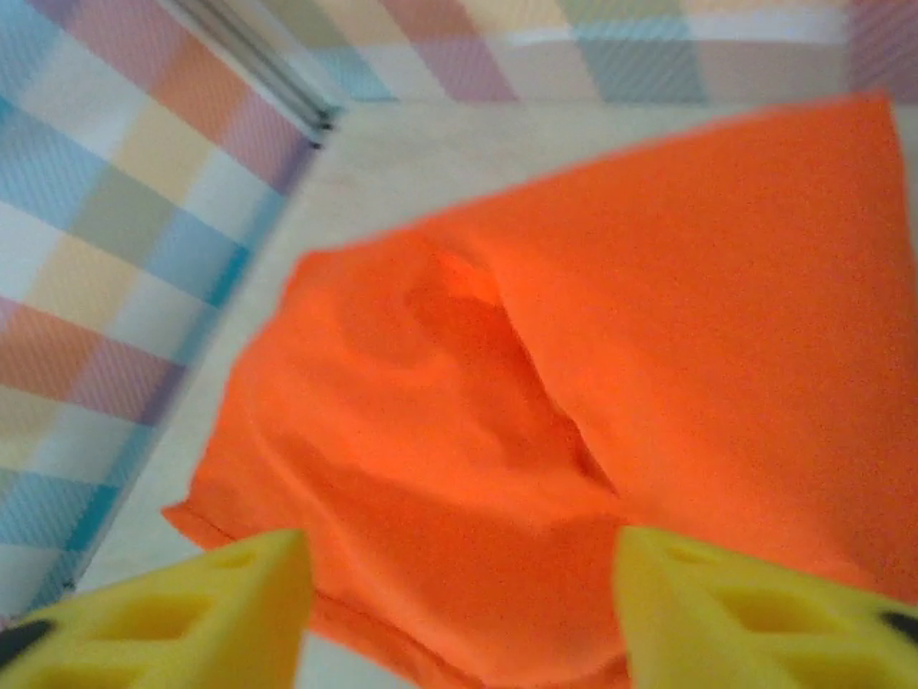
| the orange cloth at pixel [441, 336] camera distance (inches) | 15.4 |
